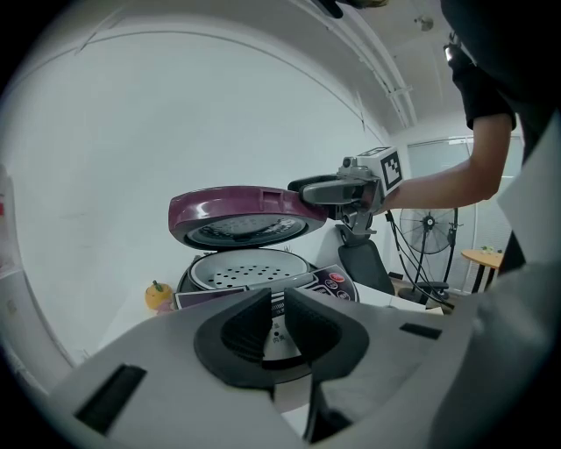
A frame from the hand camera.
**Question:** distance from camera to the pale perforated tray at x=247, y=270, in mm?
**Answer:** Maybe 319 millimeters.

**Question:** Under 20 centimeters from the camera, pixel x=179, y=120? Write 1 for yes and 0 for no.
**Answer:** 0

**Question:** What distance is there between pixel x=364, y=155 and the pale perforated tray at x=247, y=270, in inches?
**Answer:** 13.9 inches or so.

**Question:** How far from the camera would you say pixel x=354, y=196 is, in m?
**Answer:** Looks like 0.194 meters.

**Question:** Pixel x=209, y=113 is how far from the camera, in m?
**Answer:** Estimated at 0.415 meters.

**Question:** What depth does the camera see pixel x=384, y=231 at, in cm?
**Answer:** Estimated at 147.7 centimeters.

